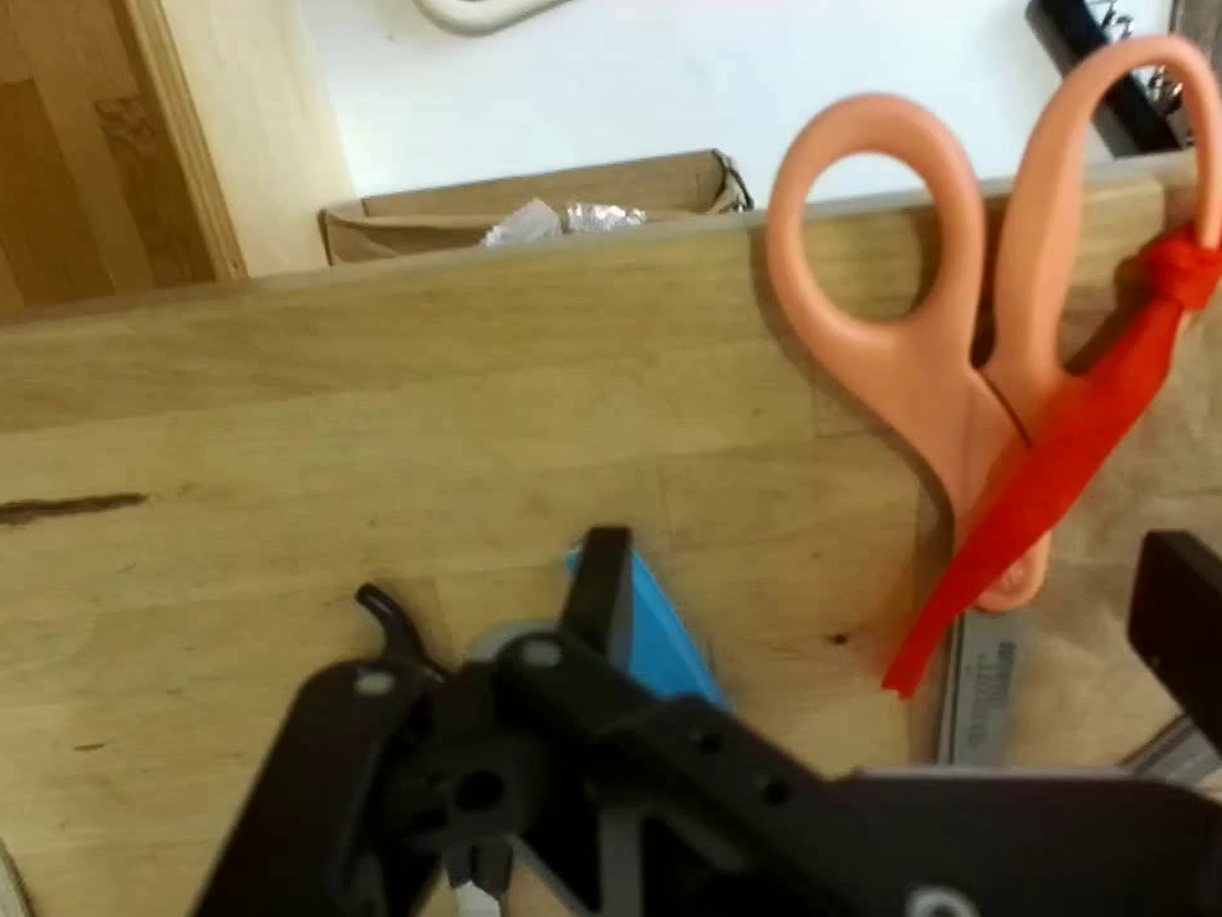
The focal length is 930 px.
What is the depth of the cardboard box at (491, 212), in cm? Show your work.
Actual size ≈ 15.2 cm
Endpoints: (326, 236), (740, 178)
Size in pixels = √((740 − 326)² + (236 − 178)²) = 418 px
Depth = focal length × actual size / size in pixels = 930 × 15.2 / 418 = 33.8 cm
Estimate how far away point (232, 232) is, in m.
0.28
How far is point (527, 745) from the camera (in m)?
0.11
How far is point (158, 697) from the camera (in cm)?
23.0
